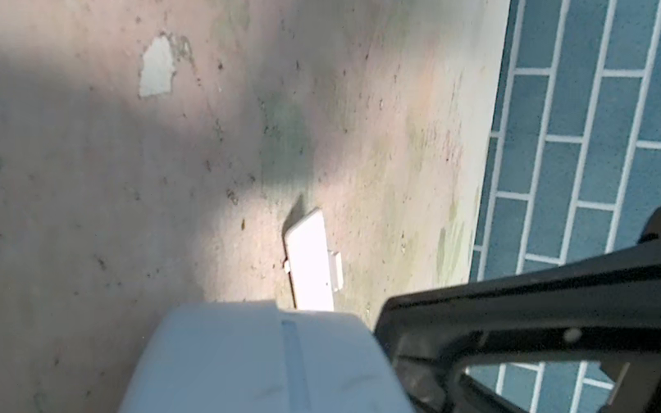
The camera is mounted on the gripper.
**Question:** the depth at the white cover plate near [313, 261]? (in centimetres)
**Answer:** I'd estimate 18.7 cm.

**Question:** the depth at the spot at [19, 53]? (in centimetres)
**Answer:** I'd estimate 7.5 cm.

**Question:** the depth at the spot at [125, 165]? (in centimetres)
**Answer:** I'd estimate 9.7 cm.

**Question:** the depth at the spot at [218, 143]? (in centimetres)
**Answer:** I'd estimate 12.5 cm.

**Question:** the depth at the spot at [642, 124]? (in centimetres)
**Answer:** I'd estimate 59.8 cm.

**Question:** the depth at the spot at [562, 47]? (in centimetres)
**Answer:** I'd estimate 61.3 cm.

